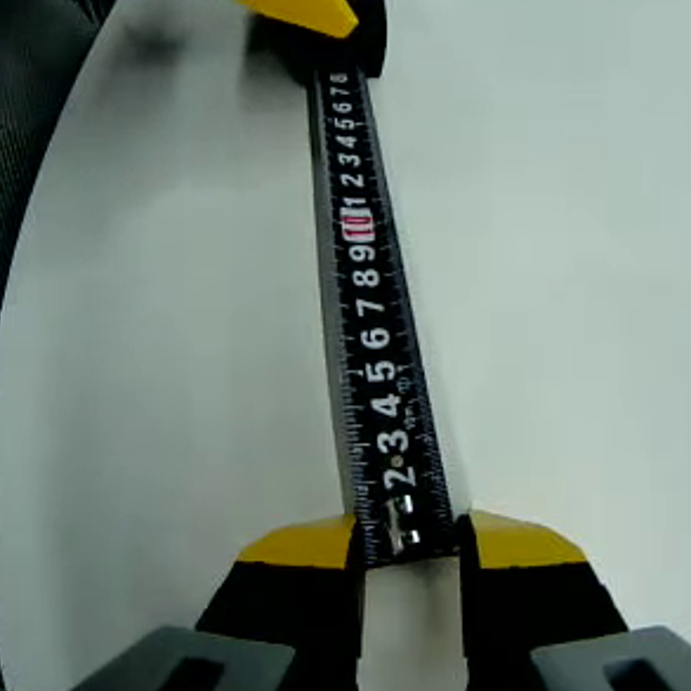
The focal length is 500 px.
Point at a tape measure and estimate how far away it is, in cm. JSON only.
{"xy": [380, 397], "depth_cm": 13.0}
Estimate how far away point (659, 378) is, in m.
0.143
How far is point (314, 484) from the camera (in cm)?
13.2
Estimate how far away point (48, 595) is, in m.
0.110
